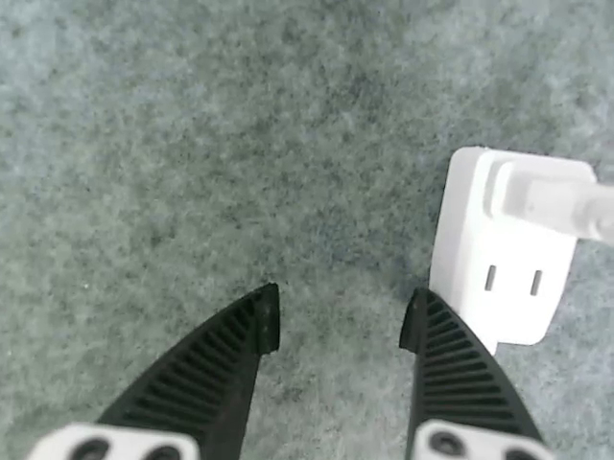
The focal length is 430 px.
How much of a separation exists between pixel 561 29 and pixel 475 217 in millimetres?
62

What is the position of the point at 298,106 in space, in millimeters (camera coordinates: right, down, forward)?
(-5, -35, 121)

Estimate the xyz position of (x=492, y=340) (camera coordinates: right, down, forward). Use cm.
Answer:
(4.7, 2.9, 11.5)

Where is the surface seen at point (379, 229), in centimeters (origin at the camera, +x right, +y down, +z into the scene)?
(1.9, 0.0, 12.8)

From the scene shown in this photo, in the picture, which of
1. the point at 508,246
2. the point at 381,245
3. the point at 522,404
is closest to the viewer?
the point at 522,404

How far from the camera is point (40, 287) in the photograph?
126mm

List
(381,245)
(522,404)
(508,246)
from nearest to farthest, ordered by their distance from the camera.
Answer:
1. (522,404)
2. (508,246)
3. (381,245)

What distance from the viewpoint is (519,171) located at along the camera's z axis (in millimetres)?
101

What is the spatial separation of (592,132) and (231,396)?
0.121m

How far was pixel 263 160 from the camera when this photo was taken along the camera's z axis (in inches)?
4.84

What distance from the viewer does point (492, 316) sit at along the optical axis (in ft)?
0.370

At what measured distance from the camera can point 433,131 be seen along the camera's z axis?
4.87 inches

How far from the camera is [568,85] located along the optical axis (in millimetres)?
124

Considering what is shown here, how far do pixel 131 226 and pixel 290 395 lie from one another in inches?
2.75

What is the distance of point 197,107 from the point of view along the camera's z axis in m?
0.120

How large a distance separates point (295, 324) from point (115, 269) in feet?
0.181

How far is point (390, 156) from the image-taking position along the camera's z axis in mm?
124

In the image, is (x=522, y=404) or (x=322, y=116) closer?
(x=522, y=404)

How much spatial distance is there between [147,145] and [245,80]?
3.3 cm

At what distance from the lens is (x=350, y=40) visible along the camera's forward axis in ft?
0.390

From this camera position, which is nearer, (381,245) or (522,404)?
(522,404)
